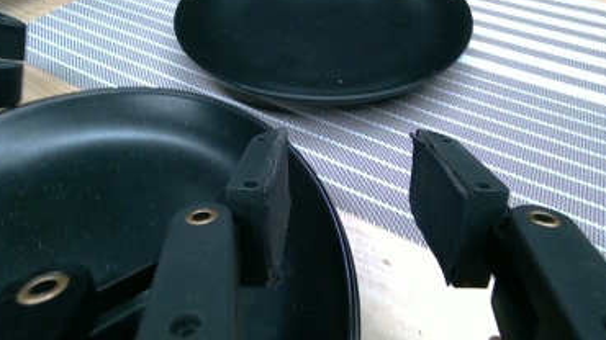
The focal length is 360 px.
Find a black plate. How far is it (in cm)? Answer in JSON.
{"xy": [326, 26], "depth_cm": 27.3}
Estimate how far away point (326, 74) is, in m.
0.236
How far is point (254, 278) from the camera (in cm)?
7.7
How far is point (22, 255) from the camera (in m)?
0.146
